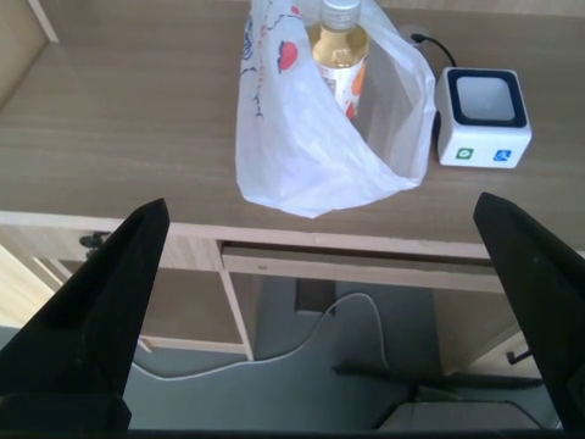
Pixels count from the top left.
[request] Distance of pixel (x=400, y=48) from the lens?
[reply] Roughly 42.8 centimetres.
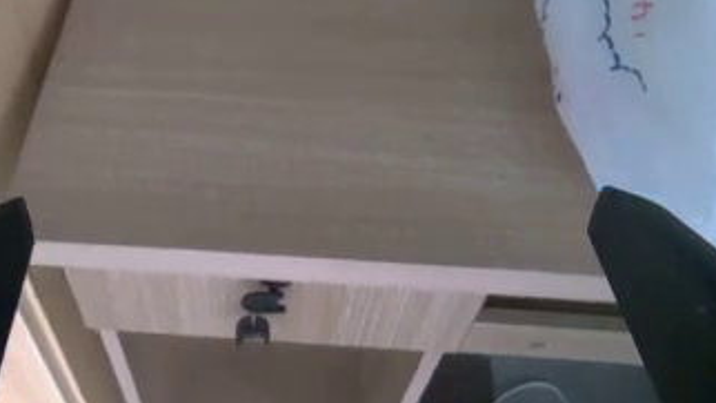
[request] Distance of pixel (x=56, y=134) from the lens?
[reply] Roughly 45.8 centimetres.
